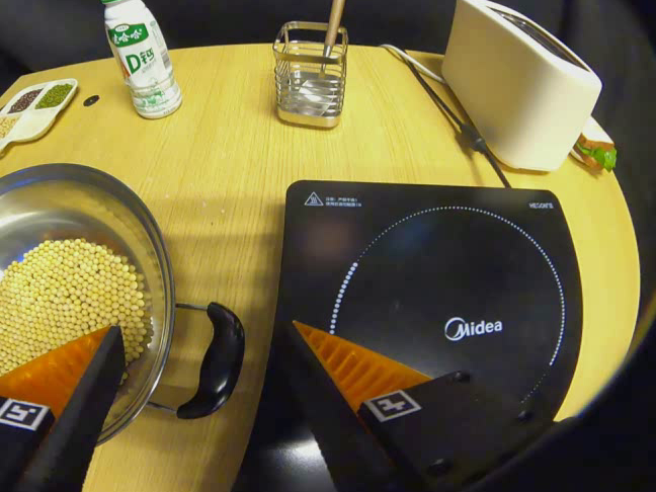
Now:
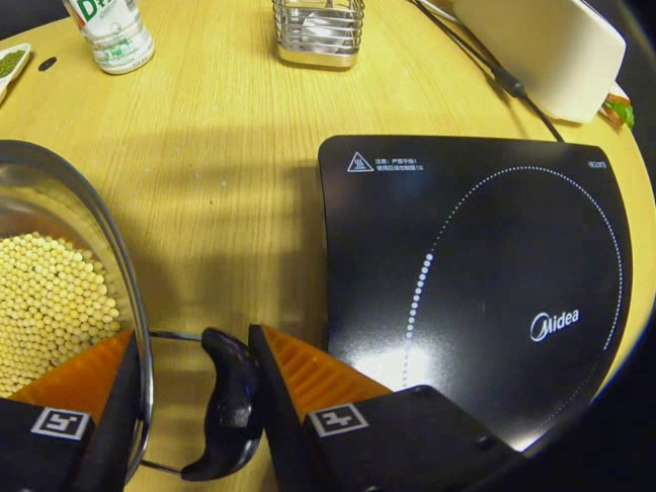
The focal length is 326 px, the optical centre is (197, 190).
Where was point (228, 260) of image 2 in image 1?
[218, 269]
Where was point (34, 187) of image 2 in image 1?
[91, 201]
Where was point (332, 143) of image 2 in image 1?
[298, 185]
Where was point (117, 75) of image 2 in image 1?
[150, 119]
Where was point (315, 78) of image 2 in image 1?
[304, 135]
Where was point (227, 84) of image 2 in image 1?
[235, 136]
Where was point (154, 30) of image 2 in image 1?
[183, 83]
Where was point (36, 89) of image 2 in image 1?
[81, 121]
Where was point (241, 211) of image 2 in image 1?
[231, 233]
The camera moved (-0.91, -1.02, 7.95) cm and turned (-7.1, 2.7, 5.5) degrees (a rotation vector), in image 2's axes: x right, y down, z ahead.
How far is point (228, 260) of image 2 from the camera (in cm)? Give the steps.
Match in image 1: (218, 269)
Lens distortion: too large to triangulate
Estimated depth ≈ 19.1 cm
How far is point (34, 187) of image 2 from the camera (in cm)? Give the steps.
Match in image 1: (91, 201)
Lens distortion: too large to triangulate
Estimated depth ≈ 18.2 cm
